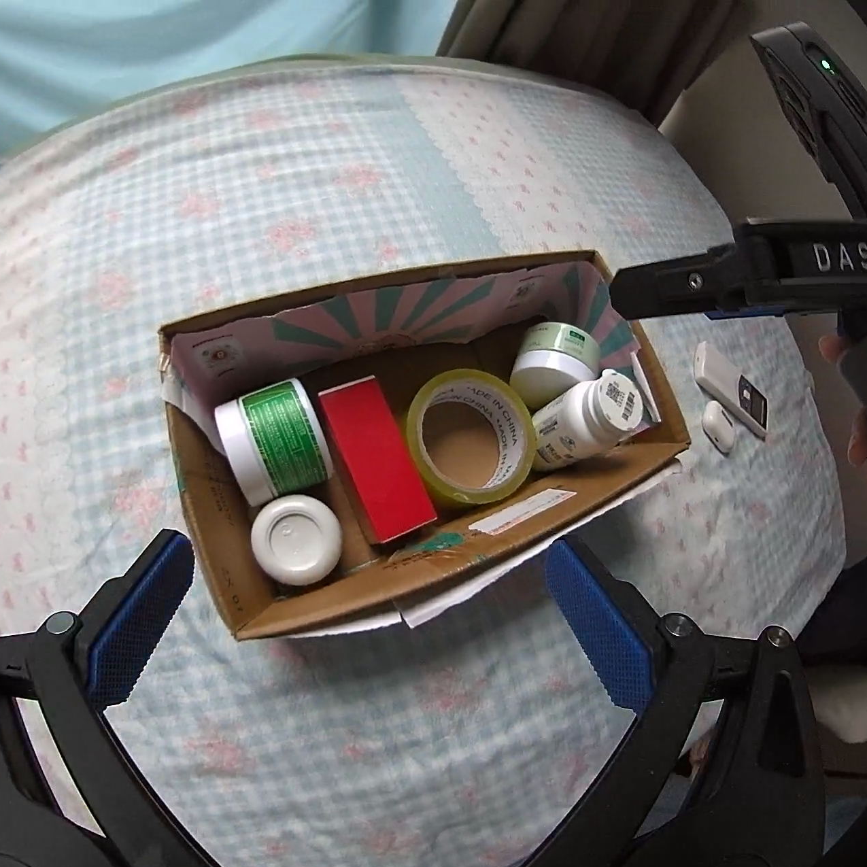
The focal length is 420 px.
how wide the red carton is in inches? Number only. 1.6
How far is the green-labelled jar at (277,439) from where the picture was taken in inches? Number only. 9.2
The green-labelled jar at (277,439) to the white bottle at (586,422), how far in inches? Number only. 7.3
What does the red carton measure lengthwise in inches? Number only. 4.0
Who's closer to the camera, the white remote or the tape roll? tape roll
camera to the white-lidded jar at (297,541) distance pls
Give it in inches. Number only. 9.1
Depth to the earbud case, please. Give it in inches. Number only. 14.1
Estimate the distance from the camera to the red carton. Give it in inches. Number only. 10.3
